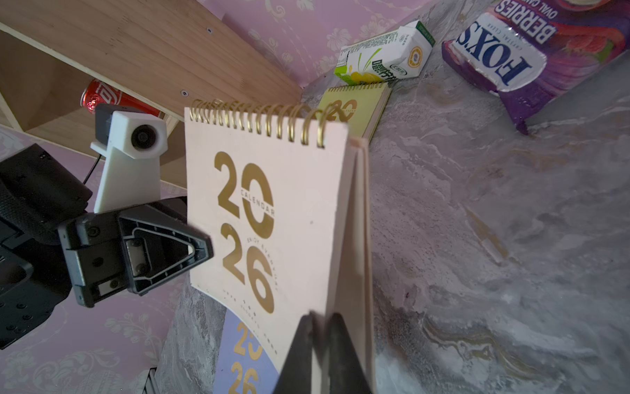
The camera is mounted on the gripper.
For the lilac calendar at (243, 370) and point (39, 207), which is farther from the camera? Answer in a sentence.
Depth comparison of the lilac calendar at (243, 370) and point (39, 207): the farther is the lilac calendar at (243, 370).

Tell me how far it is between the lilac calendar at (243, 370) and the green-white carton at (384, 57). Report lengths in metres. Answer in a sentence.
The vector from the lilac calendar at (243, 370) to the green-white carton at (384, 57) has a length of 0.41 m.

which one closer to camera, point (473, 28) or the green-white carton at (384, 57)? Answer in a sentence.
Checking point (473, 28) against the green-white carton at (384, 57), the one with less depth is point (473, 28).

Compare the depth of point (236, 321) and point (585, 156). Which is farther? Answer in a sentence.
Of the two, point (236, 321) and point (585, 156), the farther is point (236, 321).

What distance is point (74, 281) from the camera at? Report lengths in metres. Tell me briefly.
Measured from the camera, point (74, 281) is 0.18 m away.

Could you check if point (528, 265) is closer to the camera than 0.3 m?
Yes

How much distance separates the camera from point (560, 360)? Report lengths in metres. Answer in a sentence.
Relative to the camera, point (560, 360) sits at a depth of 0.15 m.

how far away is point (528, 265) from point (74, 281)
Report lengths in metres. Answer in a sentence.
The vector from point (74, 281) to point (528, 265) has a length of 0.34 m.

